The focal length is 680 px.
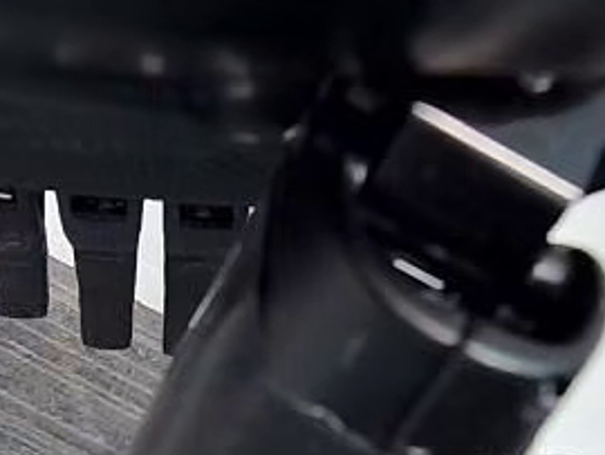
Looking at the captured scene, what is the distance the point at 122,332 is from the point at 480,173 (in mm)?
100

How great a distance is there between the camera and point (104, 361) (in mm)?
603

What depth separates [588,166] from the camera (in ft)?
0.209

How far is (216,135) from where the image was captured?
66 millimetres

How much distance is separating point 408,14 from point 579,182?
21 millimetres

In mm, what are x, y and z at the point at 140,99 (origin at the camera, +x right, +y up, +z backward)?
(-15, 11, -62)

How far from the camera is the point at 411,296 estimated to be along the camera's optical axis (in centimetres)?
5.4

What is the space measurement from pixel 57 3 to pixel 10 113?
0.012 m

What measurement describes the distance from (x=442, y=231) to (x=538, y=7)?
0.020 metres

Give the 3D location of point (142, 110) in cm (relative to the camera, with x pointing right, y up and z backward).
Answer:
(-1.5, 1.0, -6.3)

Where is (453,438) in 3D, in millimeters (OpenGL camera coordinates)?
(12, -17, -54)

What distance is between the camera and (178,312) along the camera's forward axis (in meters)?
0.116

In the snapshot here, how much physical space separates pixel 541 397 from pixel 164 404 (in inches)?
1.26

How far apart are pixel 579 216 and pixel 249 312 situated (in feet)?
0.876

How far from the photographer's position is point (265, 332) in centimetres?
5.5

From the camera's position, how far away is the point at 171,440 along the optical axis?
2.27 inches

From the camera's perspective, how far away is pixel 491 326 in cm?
5.5

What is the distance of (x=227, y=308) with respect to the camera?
5.9 cm
